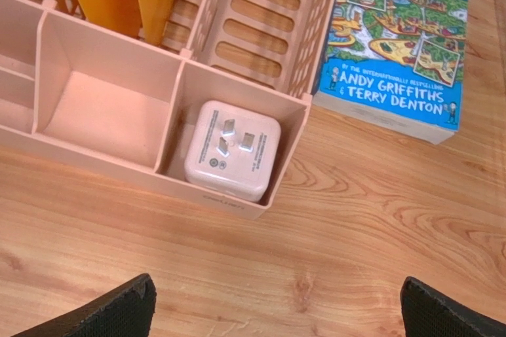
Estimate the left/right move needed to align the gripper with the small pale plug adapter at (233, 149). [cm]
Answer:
Lining my fingers up with the small pale plug adapter at (233, 149) takes a sideways move of 3.1 centimeters to the left.
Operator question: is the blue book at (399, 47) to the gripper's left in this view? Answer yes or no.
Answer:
No
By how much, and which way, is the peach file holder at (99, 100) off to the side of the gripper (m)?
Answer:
The left-right offset of the peach file holder at (99, 100) with respect to the end effector is 0.129 meters to the left.
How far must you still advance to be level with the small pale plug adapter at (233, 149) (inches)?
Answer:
The fingertips would draw level with the small pale plug adapter at (233, 149) after a forward move of 5.6 inches.
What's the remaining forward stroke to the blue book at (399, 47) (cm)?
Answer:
The approach-axis offset between the TCP and the blue book at (399, 47) is 29.3 centimeters.
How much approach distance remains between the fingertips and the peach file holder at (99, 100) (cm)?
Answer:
The remaining forward travel before the fingers are even with the peach file holder at (99, 100) is 18.4 centimeters.
